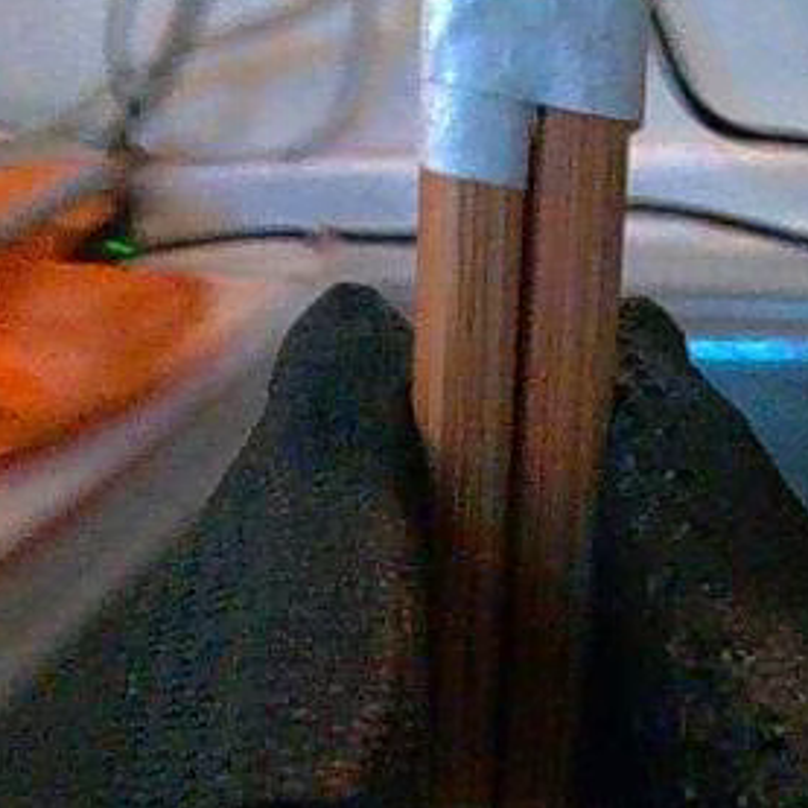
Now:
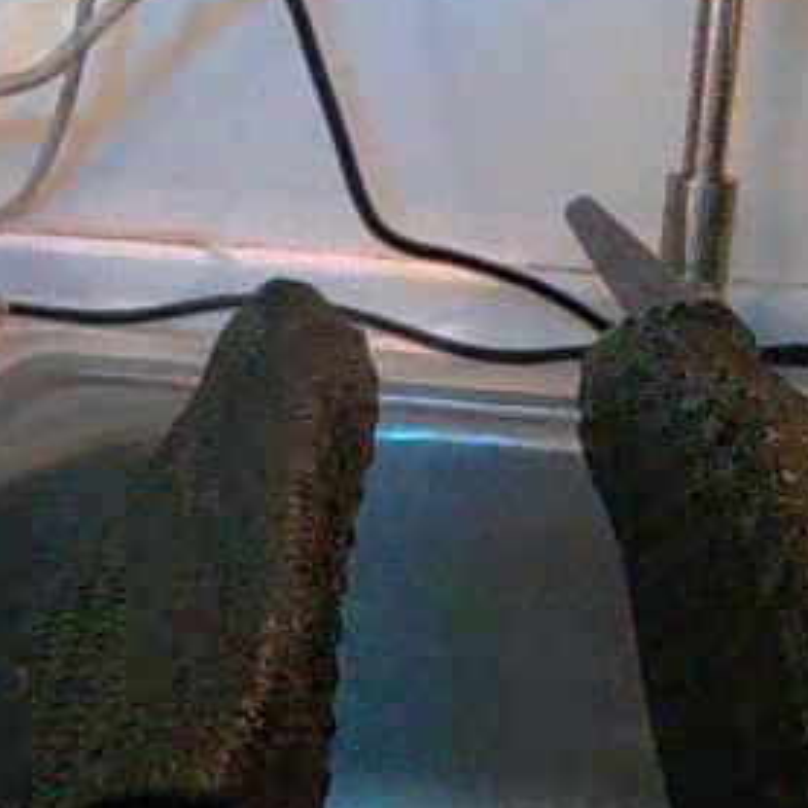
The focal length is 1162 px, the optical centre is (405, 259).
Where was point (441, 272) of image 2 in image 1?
[790, 159]
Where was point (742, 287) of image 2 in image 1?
out of view
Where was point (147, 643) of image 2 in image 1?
on the gripper
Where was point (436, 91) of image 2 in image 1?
out of view
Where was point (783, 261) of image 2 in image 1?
out of view
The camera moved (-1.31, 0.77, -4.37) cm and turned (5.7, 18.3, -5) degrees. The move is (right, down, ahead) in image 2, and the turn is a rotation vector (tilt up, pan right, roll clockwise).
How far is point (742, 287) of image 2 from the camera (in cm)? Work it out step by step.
Match in image 1: out of view, so can't triangulate
Depth by eye ~ 50.1 cm
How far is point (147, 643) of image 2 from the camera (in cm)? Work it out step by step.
Match in image 1: it moves with the camera, so can't triangulate
Depth by eye ~ 6.2 cm
